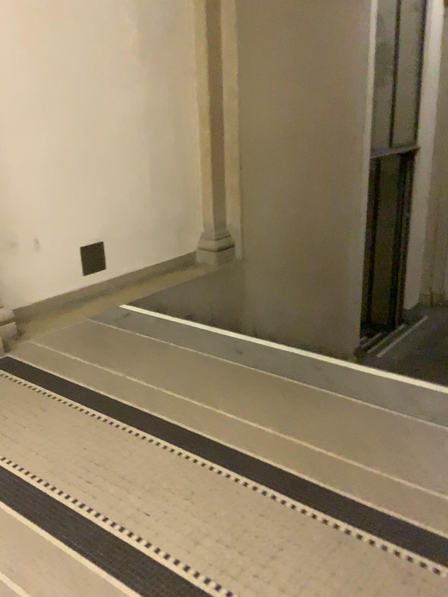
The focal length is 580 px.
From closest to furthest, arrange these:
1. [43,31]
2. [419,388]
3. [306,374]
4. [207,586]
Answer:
[207,586] → [419,388] → [306,374] → [43,31]

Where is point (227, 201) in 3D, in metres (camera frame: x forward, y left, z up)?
(4.86, -0.03, 0.81)

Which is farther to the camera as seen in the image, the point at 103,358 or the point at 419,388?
the point at 103,358

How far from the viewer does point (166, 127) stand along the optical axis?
4448 mm

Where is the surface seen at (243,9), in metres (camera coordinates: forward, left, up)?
(4.50, -0.15, 2.24)

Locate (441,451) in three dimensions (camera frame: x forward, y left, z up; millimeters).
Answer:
(2228, -835, -588)

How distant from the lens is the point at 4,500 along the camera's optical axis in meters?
2.02

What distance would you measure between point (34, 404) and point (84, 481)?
691 mm

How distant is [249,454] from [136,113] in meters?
2.83

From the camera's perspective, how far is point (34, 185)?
3.62m

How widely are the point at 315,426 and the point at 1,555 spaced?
49.9 inches

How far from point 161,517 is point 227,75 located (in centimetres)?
362

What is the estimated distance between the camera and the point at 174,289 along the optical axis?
4483mm

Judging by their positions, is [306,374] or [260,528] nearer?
[260,528]

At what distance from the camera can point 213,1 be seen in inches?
174

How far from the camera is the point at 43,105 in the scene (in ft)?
11.7

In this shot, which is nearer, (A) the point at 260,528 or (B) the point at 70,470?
(A) the point at 260,528

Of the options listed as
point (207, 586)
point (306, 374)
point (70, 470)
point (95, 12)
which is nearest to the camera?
point (207, 586)

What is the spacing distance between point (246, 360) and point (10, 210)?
171cm

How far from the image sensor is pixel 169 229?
469 centimetres

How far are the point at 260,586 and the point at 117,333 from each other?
205 centimetres

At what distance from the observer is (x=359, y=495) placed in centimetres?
199

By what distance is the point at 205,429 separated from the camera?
2424mm
